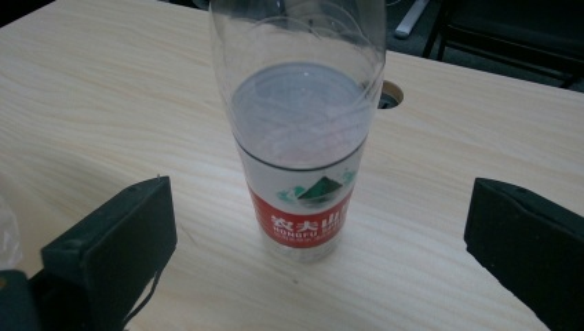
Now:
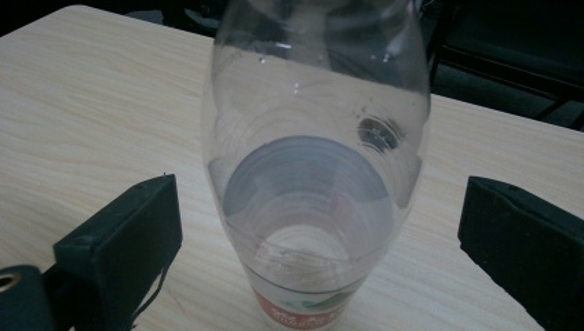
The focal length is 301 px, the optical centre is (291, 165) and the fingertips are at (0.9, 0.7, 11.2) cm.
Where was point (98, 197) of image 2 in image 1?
[118, 153]
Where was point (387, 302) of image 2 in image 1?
[380, 236]
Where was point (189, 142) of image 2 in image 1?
[199, 105]
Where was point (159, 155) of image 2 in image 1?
[171, 116]
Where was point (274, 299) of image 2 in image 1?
[271, 196]
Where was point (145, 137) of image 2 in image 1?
[158, 101]
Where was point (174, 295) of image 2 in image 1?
[187, 232]
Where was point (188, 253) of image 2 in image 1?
[200, 197]
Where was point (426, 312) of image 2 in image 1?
[416, 244]
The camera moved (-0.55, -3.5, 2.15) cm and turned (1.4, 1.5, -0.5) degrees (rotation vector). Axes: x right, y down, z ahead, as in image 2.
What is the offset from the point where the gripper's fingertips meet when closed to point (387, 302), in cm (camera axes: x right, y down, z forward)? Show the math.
Match in image 1: (380, 236)
Lens distortion: small
With the camera's turn undone = (380, 236) rotated by (-1.4, -1.5, 0.5) degrees = (371, 244)
Disparity in y = 244 - 302 = -58 px
Pixels from centre = 244 - 165 = 79 px
Depth = (focal length × move down - pixels from centre × move ahead) / disparity = (301 × (-3.5) - 79 × 2.15) / (-58) = (-1053.5 - 169.85) / (-58) = -1223.35 / (-58) = 21.1 cm
Right of the camera ≈ 6.8 cm
Down from the camera ≈ 9.7 cm
From the fingertips = (right, down, depth) - fingertips = (6.8, 9.7, 21.1) - (0.9, 0.7, 11.2) = (5.9, 9.0, 9.9) cm
Between the fingers? no
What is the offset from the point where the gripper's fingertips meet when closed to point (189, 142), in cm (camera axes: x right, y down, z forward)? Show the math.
Match in image 1: (199, 105)
Lens distortion: small
With the camera's turn undone = (199, 105) rotated by (-1.4, -1.5, 0.5) degrees = (191, 111)
Disparity in y = 111 - 142 = -31 px
Pixels from centre = 111 - 165 = -54 px
Depth = (focal length × move down - pixels from centre × move ahead) / disparity = (301 × (-3.5) - (-54) × 2.15) / (-31) = (-1053.5 - (-116.1)) / (-31) = -937.4 / (-31) = 30.2 cm
Right of the camera = (x - centre x) × depth / focal length = (189 - 291) × 30.2 / 301 = -10.2 cm
Down from the camera = (y - centre y) × depth / focal length = (142 - 165) × 30.2 / 301 = -2.3 cm
From the fingertips = (right, down, depth) - fingertips = (-10.2, -2.3, 30.2) - (0.9, 0.7, 11.2) = (-11.1, -3.0, 19.0) cm
Between the fingers? no
